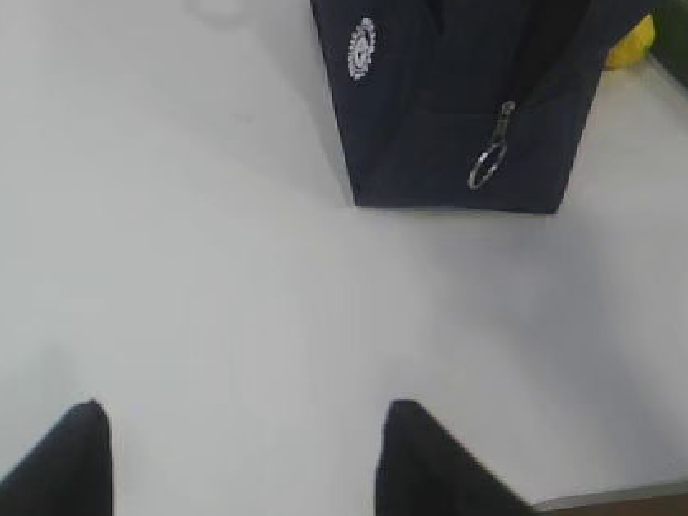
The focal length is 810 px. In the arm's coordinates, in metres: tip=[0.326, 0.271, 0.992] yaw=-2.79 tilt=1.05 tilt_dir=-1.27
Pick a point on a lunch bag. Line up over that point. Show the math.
Lunch bag: at (477, 60)
Where the gripper would land: below the picture
Gap right in the picture ~ 0.124 m
Gap up in the picture ~ 0.265 m
Picture right, in the arm's axes = (cos(yaw), sin(yaw)) = (cos(-2.79), sin(-2.79)) = (-0.939, -0.344)
Picture up, in the arm's axes = (-sin(yaw), cos(yaw)) = (0.344, -0.939)
Move = gap right * picture right + gap up * picture up = 0.124 * (-0.939, -0.344) + 0.265 * (0.344, -0.939) = (-0.025, -0.291) m
Goal = tip + move = (0.326, 0.271) + (-0.025, -0.291) = (0.301, -0.020) m
Distance to move = sqrt((-0.025)**2 + (-0.291)**2) = 0.292 m
Already lined up (within 0.02 m)? 0.292 >= 0.02, so no
